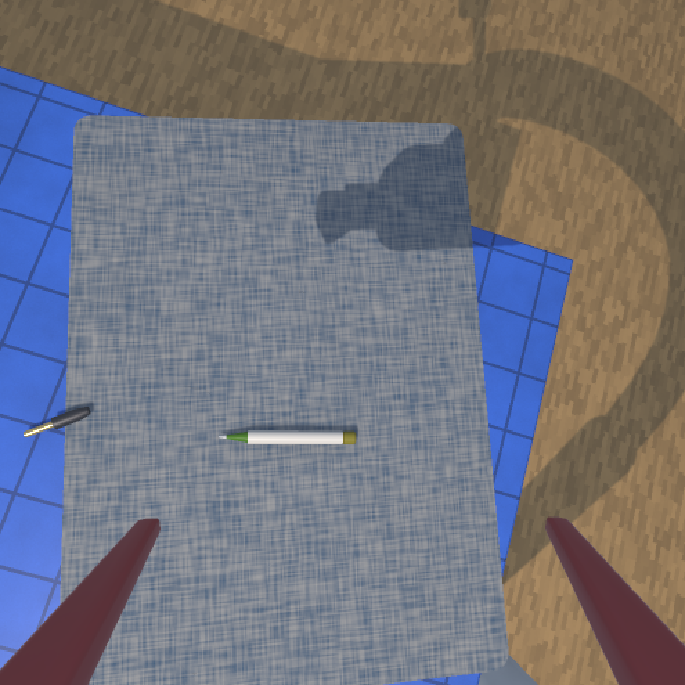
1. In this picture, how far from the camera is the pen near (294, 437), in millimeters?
roughly 357 mm
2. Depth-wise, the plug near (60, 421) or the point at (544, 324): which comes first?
the plug near (60, 421)
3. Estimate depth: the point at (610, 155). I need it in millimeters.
roughly 1279 mm
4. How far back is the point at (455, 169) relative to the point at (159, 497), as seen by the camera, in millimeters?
roughly 54 mm
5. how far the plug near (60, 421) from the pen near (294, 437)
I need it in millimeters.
roughly 142 mm
